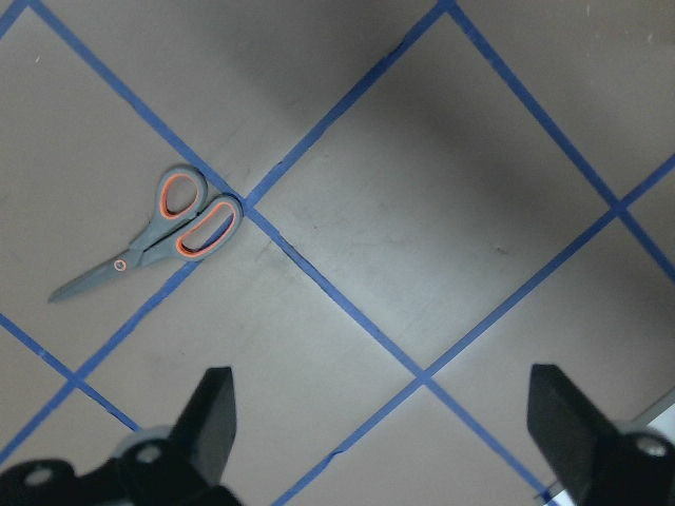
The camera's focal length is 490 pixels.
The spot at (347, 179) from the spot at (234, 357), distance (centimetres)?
19.7
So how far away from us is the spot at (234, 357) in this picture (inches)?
18.1
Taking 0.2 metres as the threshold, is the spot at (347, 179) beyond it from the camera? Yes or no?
Yes
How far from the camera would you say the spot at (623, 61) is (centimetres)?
42.0
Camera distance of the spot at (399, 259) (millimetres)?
447
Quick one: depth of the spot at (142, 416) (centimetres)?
46.8
